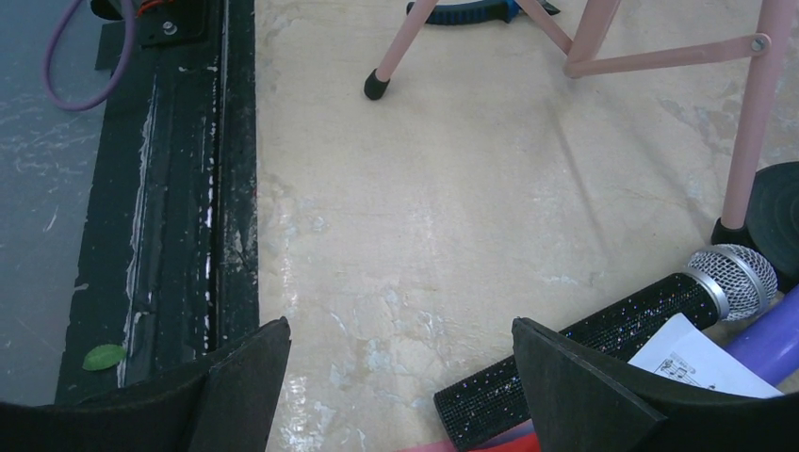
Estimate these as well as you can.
- What's the sideways correction so the jaws line up with the purple microphone at column 764, row 348? Roughly is fine.
- Roughly 0.22 meters right.
- from the fingertips, is the black microphone at column 723, row 289 under 0.37 meters away
Return a boolean.
- True
- Determine the axial distance between the fingertips and the purple microphone at column 764, row 348. Roughly is fine.
- It's 0.05 meters.
